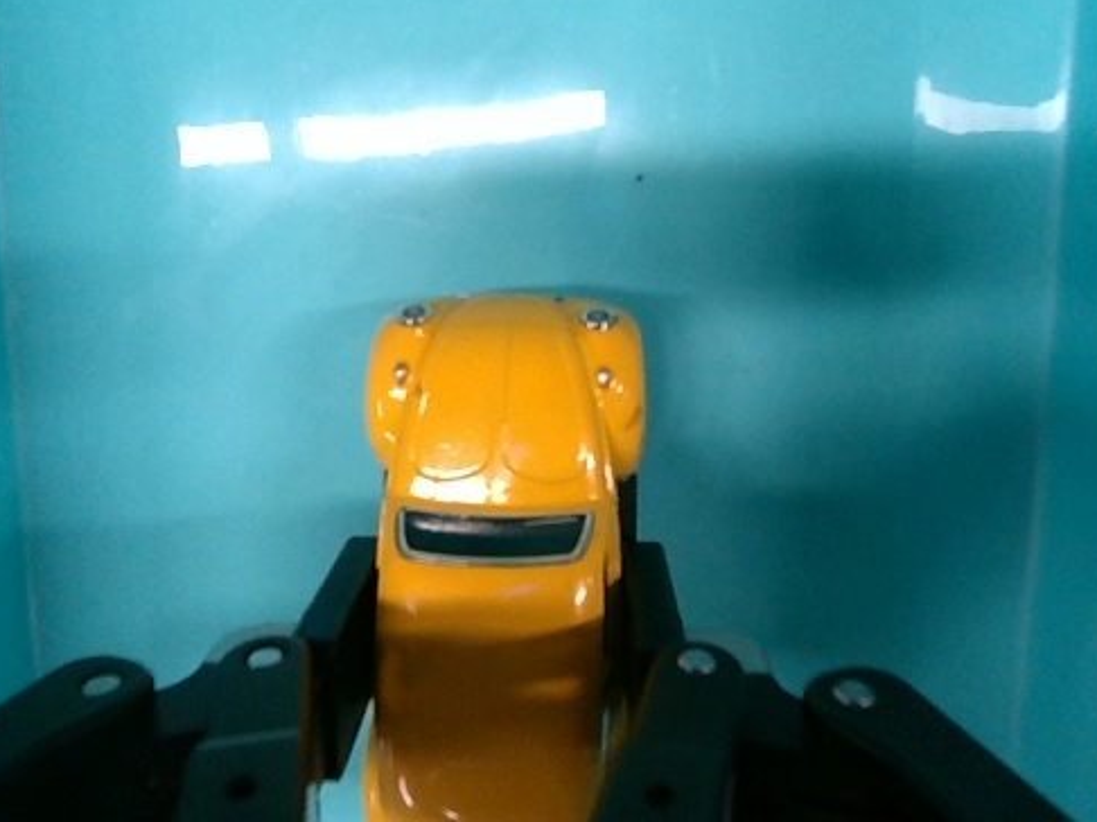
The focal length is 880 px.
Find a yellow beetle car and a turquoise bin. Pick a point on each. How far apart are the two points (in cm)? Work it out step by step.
Yellow beetle car: at (508, 398), depth ≈ 13.4 cm
Turquoise bin: at (838, 55), depth ≈ 17.1 cm
Difference across the image ≈ 8.9 cm
Depth difference = 17.1 − 13.4 = 3.7 cm
Straight-line distance = √(difference across the image² + depth difference²) = √(8.9² + 3.7²) = 9.6 cm
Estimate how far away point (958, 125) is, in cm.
17.2
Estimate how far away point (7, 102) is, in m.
0.180
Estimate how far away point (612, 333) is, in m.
0.144
